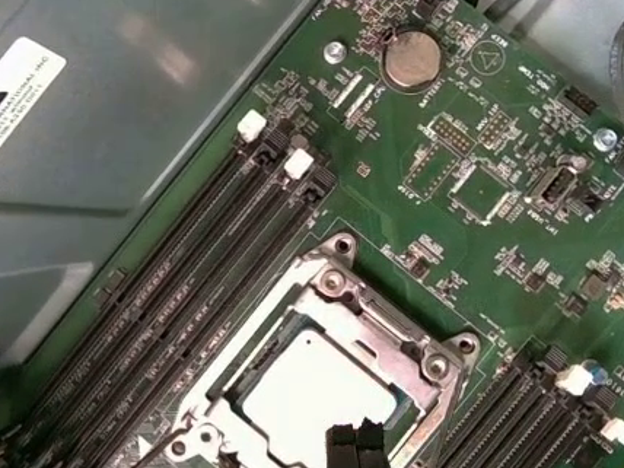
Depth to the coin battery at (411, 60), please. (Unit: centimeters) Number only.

19.8

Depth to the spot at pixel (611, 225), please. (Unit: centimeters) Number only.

20.2

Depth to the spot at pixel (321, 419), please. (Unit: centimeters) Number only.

20.1

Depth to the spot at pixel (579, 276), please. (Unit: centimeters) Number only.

20.3

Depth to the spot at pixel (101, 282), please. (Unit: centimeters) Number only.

21.1

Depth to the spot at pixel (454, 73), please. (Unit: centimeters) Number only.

20.4

